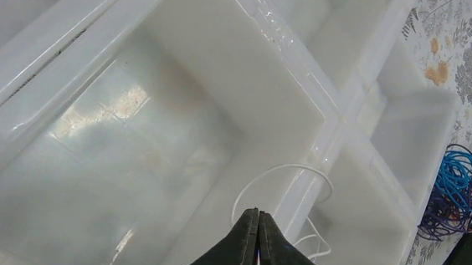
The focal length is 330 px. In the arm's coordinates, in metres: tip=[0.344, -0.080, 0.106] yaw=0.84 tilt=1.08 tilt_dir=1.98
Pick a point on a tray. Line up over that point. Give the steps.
Tray: at (251, 51)
Where the gripper would land: (180, 211)
Error right in the image ~ 0.005 m
Error up in the image ~ 0.085 m
Image right, in the arm's axes = (cos(yaw), sin(yaw)) = (cos(0.84), sin(0.84)) = (0.667, 0.745)
Image up, in the arm's axes = (-sin(yaw), cos(yaw)) = (-0.745, 0.667)
Move = error right * image right + error up * image up = 0.005 * (0.667, 0.745) + 0.085 * (-0.745, 0.667) = (-0.060, 0.060) m
New position = tip + move = (0.344, -0.080) + (-0.060, 0.060) = (0.284, -0.020) m
Length of the move = sqrt((-0.060)**2 + 0.060**2) = 0.085 m
Lined up to begin with (within 0.02 m)? 0.085 >= 0.02, so no
